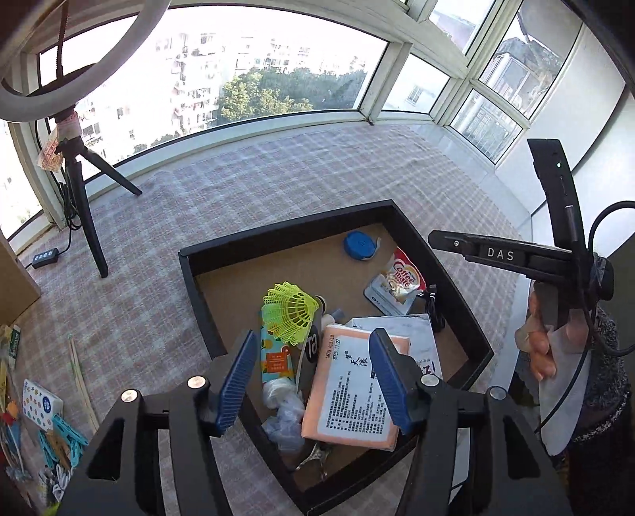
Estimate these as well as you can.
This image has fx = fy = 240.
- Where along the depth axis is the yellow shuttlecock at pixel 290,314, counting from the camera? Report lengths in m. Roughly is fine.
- 0.27 metres
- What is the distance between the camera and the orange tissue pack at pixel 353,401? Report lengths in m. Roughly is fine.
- 0.19 metres
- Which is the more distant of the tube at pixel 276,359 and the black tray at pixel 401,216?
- the black tray
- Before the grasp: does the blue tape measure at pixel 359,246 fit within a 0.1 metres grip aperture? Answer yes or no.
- yes
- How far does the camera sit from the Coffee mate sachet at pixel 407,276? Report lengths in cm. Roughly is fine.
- 34 centimetres
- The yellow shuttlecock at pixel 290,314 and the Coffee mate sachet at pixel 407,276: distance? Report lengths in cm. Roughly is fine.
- 18 centimetres
